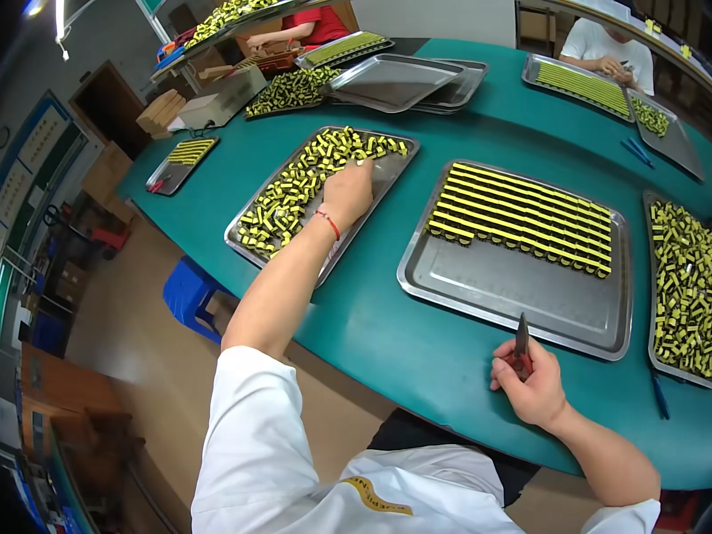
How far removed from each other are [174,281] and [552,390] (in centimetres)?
137.3

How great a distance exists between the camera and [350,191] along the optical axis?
416 millimetres

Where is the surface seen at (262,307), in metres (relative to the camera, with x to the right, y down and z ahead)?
(-0.109, 0.047, 0.303)

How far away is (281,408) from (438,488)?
28.0cm

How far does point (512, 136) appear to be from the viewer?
1.797 feet

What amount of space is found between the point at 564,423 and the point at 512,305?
0.186m

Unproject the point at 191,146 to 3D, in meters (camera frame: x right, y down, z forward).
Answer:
(-0.668, -0.481, 0.880)

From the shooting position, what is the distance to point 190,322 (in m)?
0.992

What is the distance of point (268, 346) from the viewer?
0.298m

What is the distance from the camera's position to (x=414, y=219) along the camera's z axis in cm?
47.0

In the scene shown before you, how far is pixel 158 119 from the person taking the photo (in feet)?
3.310

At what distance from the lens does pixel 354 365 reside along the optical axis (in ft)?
1.193

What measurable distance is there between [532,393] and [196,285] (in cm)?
116.2

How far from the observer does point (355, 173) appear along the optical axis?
0.431 m

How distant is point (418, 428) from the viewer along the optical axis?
0.445 meters

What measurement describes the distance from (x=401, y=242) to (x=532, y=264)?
0.217 m

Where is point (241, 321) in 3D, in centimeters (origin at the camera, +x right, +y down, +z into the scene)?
(-13.3, 6.3, 29.5)
